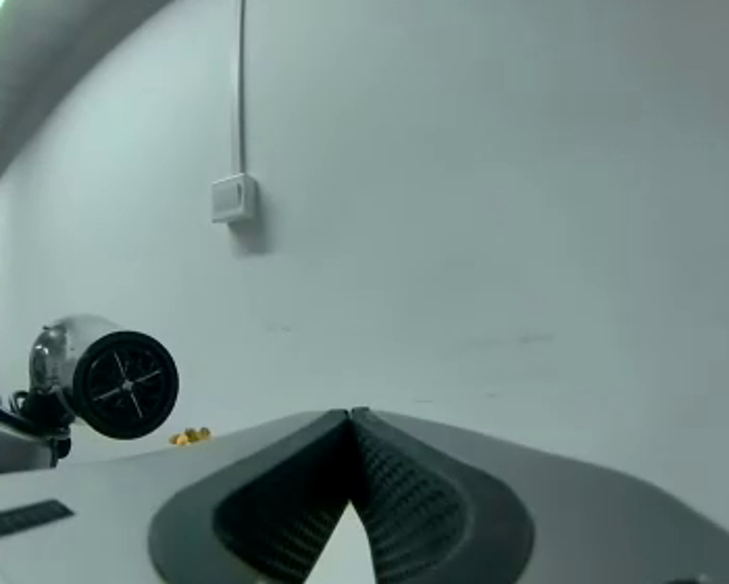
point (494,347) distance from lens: 42.1 centimeters
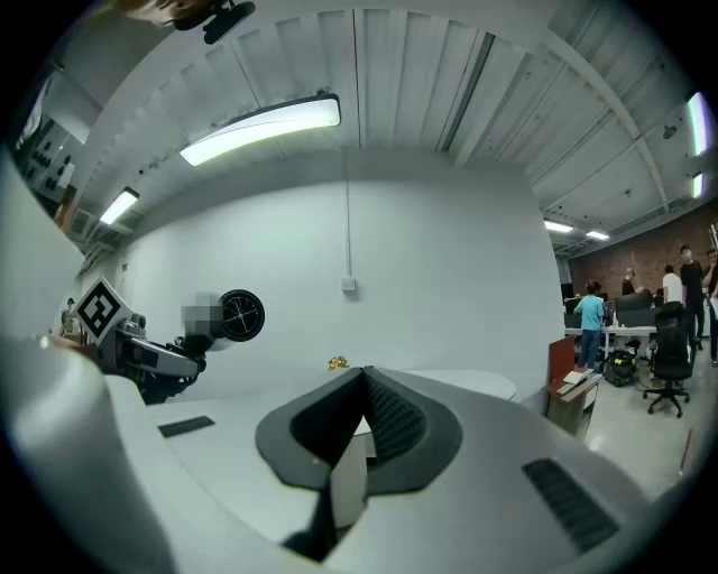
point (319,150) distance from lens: 97.9 centimeters
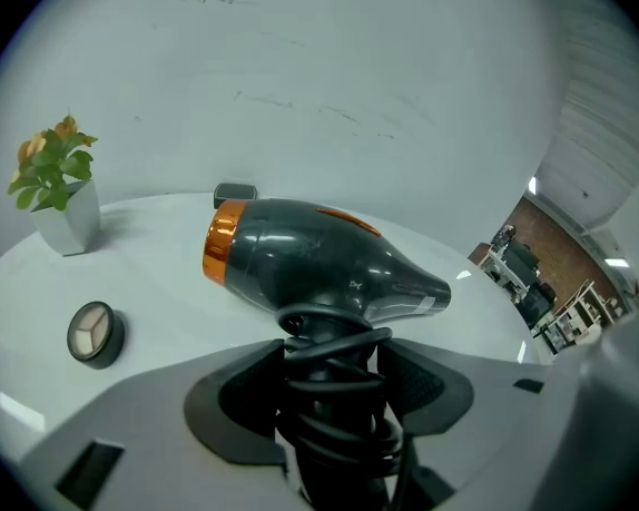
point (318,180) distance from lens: 30.2 centimeters
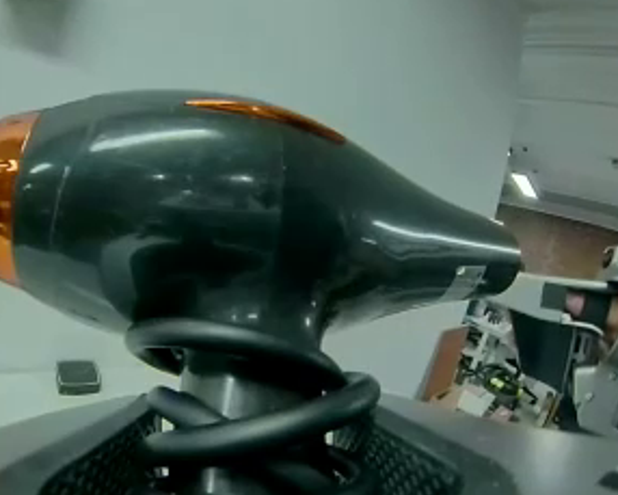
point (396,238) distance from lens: 10.9 centimeters
